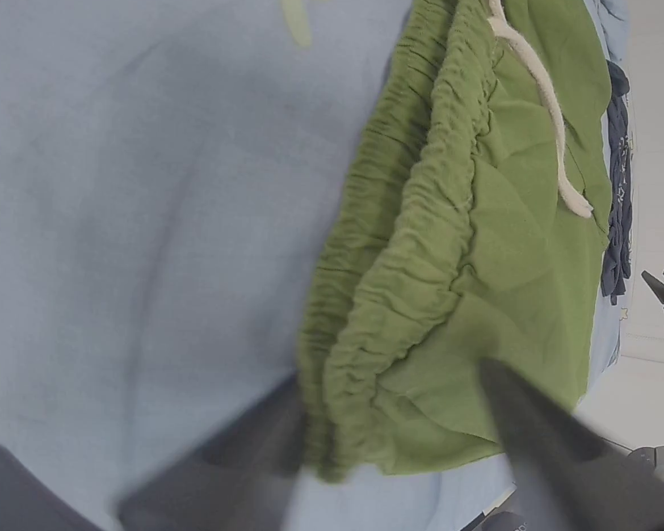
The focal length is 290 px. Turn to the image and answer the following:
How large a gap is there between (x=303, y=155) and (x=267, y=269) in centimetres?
3.5

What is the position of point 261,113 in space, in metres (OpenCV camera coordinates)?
(-0.021, -0.041, 0.076)

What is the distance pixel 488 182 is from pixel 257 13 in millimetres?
94

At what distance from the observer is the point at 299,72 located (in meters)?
0.08

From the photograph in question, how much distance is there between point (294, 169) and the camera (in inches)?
3.31

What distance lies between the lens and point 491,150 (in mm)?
98

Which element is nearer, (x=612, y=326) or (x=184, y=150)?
(x=184, y=150)

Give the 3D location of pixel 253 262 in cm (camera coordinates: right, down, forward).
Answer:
(-2.2, -0.1, 8.3)

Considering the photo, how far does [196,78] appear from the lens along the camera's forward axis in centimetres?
6.5

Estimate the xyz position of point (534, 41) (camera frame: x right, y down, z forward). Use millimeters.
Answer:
(120, -137, 118)

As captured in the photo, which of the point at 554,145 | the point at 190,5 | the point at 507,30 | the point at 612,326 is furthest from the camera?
the point at 612,326

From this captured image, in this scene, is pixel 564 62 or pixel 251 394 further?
pixel 564 62

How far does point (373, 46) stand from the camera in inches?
3.48

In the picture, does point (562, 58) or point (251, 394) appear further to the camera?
point (562, 58)

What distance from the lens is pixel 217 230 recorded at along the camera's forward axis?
0.249 feet

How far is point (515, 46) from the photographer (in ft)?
0.30

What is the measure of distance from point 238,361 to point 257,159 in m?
0.06

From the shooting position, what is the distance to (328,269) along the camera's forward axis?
9.0 centimetres

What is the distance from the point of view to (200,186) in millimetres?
72

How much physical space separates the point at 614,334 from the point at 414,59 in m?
0.99

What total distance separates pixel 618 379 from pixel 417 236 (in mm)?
1123

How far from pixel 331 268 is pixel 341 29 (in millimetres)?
81

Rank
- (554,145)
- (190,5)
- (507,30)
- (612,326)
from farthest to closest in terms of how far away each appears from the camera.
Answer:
1. (612,326)
2. (554,145)
3. (507,30)
4. (190,5)
